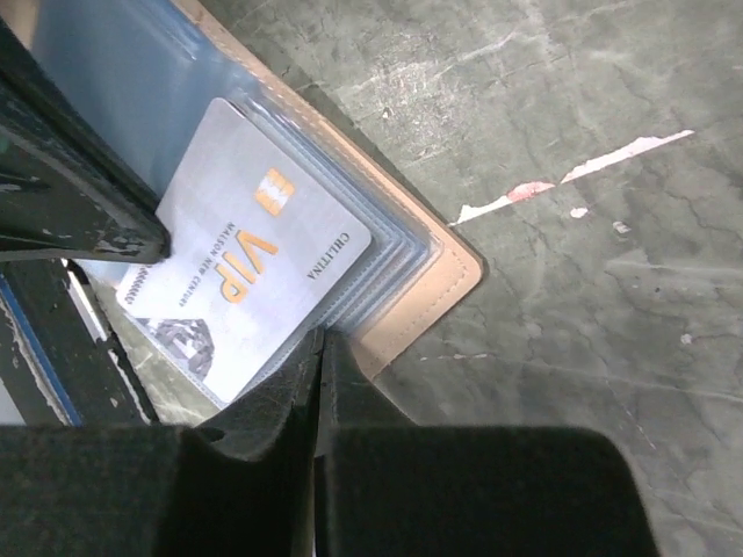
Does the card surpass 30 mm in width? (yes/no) Yes.
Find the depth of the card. The depth at the card is 142 mm.
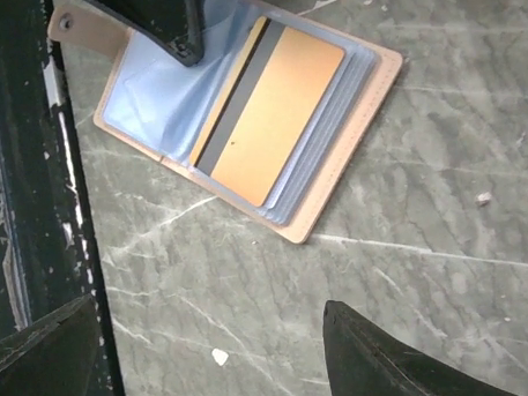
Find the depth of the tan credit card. The depth at the tan credit card is 263 mm.
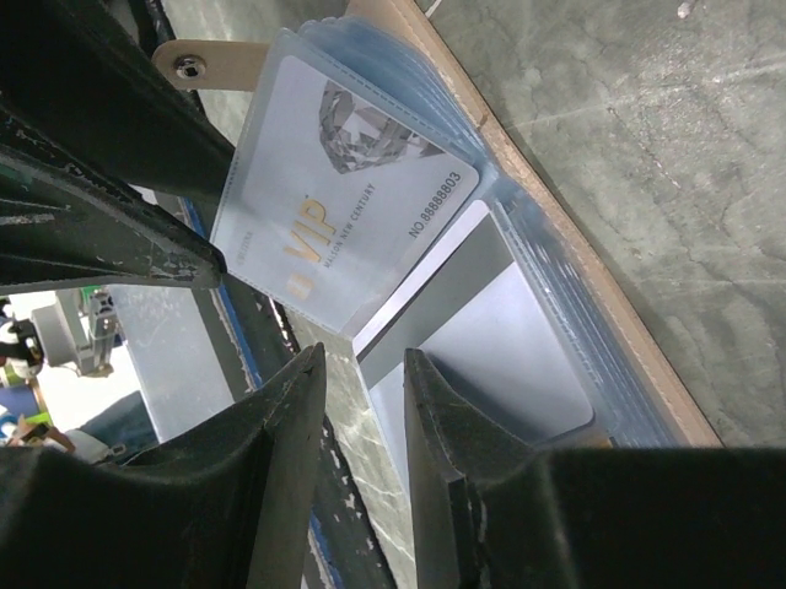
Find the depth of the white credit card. The depth at the white credit card is 142 mm.
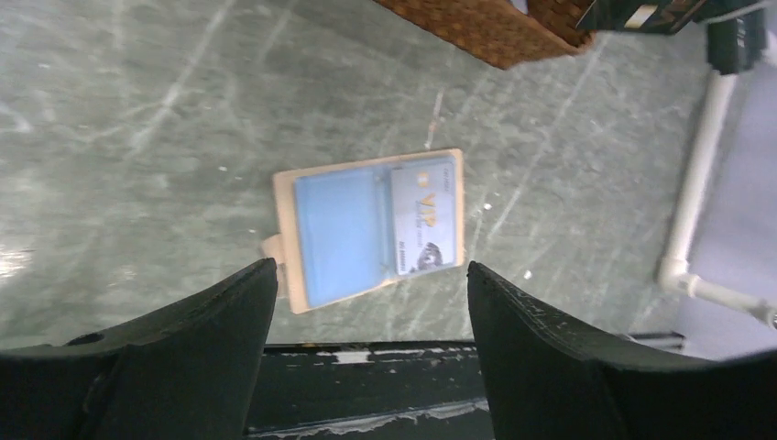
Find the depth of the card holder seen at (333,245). The depth at the card holder seen at (333,245) is 279 mm.
